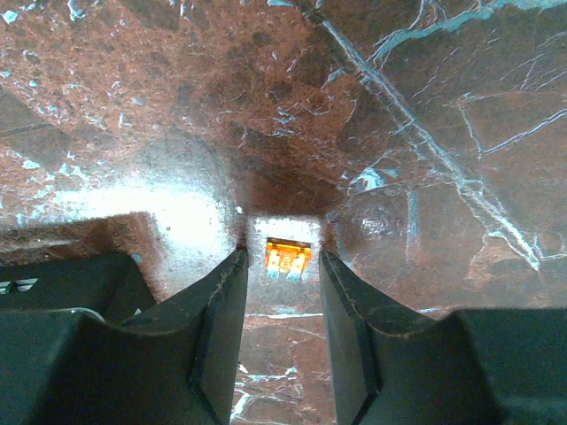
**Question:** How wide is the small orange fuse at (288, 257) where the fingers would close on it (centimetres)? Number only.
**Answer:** 1.9

